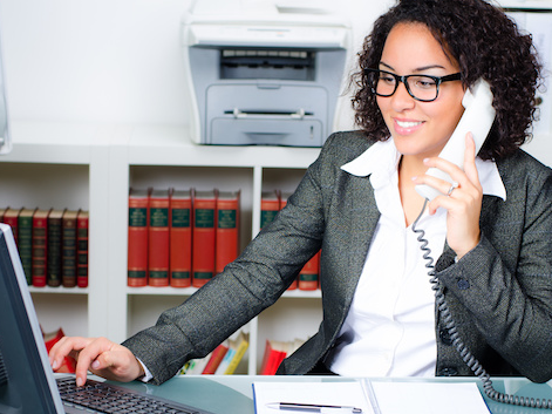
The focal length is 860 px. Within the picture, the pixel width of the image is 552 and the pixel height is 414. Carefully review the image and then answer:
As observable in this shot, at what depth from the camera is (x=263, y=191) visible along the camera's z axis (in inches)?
110

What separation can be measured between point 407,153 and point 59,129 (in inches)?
57.1

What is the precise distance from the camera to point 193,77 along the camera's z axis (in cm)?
245

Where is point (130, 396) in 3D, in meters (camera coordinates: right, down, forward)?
(-0.21, 0.27, 1.22)

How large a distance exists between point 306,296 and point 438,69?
1.18m

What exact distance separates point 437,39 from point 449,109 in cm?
14

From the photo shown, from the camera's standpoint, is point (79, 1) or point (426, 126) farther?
point (79, 1)

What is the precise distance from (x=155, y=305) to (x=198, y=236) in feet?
1.55

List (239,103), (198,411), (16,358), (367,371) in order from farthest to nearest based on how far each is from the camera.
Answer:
(239,103) → (367,371) → (198,411) → (16,358)

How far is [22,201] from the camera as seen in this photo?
9.49 ft

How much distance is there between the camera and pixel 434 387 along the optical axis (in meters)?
1.35

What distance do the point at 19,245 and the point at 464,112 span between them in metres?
1.50

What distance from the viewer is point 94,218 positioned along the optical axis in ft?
8.21

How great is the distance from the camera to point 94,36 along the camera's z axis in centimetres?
287

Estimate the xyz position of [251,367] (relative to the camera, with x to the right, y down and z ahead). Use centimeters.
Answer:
(-8, 50, 267)

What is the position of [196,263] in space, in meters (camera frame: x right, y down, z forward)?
(-0.24, 0.17, 2.62)

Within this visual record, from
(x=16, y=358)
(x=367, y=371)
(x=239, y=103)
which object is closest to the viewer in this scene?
(x=16, y=358)

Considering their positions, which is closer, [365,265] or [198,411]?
[198,411]

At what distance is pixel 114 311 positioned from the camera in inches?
101

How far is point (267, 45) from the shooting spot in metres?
2.37

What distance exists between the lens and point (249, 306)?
1.62 meters

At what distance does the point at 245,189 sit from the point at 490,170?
54.3 inches

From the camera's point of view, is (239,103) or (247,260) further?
(239,103)
